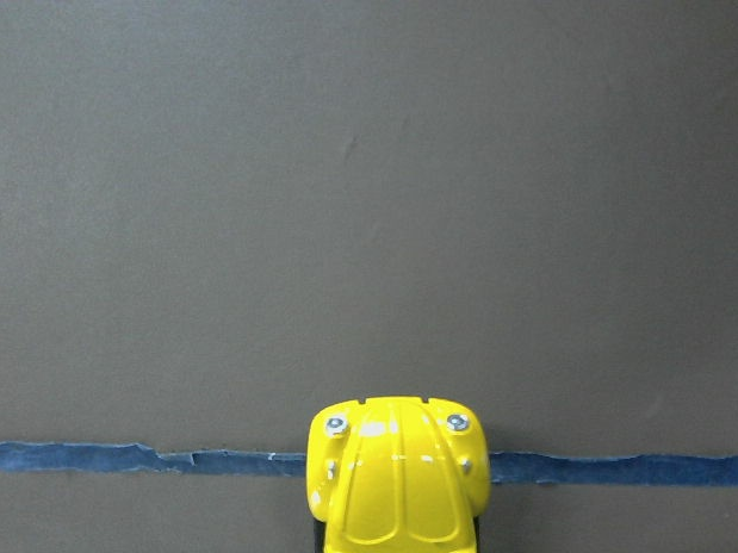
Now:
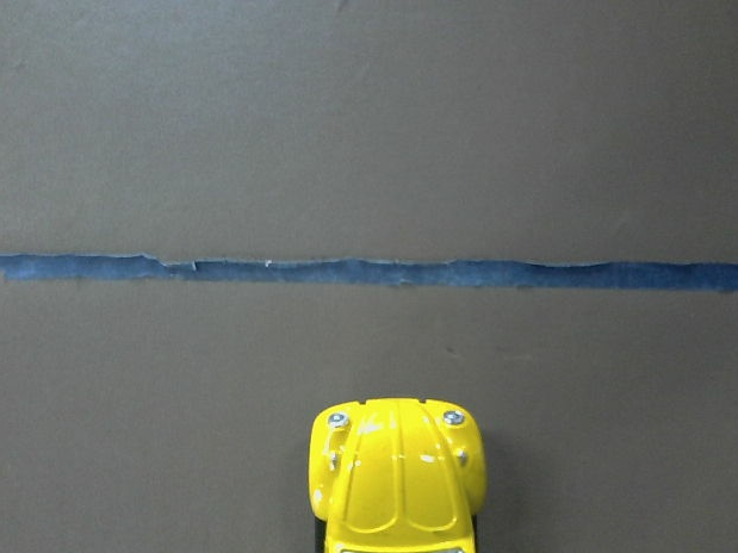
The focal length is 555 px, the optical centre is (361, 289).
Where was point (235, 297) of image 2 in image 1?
[237, 493]
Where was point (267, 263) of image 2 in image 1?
[271, 456]
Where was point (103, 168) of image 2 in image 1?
[90, 344]
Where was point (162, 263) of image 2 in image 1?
[158, 455]
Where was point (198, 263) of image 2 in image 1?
[196, 455]
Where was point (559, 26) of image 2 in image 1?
[591, 179]
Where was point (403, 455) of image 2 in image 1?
moved
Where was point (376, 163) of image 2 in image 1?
[387, 341]
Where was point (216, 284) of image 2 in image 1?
[216, 478]
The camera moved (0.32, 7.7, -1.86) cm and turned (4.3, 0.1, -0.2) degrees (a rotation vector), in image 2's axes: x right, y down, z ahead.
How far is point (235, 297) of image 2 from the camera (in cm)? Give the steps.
In image 1: (237, 493)
Lens distortion: small
Without the rotation = (237, 493) rotated by (-4.3, -0.1, 0.2) degrees = (231, 541)
Disparity in y = 541 - 297 = 244 px
Pixels from centre = 541 - 289 = 252 px
Depth = (focal length · move down - pixels from centre · move ahead) / disparity = (555 · 7.7 - 252 · (-1.86)) / 244 = (4273.5 - (-468.72)) / 244 = 4742.22 / 244 = 19.4 cm
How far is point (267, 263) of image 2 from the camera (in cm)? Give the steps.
In image 1: (271, 456)
Lens distortion: small
Without the rotation = (271, 456) rotated by (-4.3, -0.1, 0.2) degrees = (267, 502)
Disparity in y = 502 - 263 = 239 px
Pixels from centre = 502 - 289 = 213 px
Depth = (focal length · move down - pixels from centre · move ahead) / disparity = (555 · 7.7 - 213 · (-1.86)) / 239 = (4273.5 - (-396.18)) / 239 = 4669.68 / 239 = 19.5 cm
